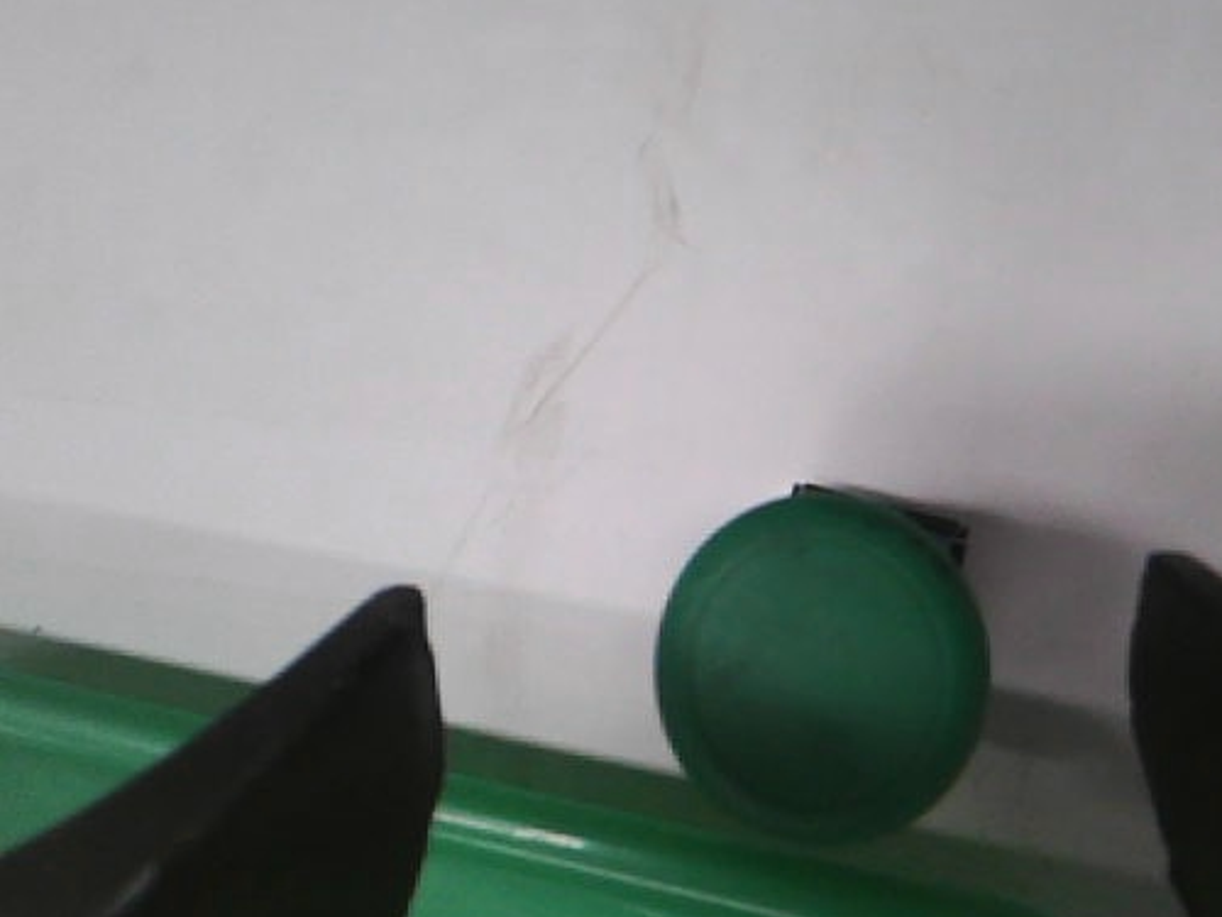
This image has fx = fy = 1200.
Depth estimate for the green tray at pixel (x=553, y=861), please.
18.5 centimeters.

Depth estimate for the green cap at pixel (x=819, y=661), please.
13.8 centimeters.

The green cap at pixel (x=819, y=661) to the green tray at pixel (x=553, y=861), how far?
7.5 centimeters.

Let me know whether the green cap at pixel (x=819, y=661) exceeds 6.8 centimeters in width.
No.

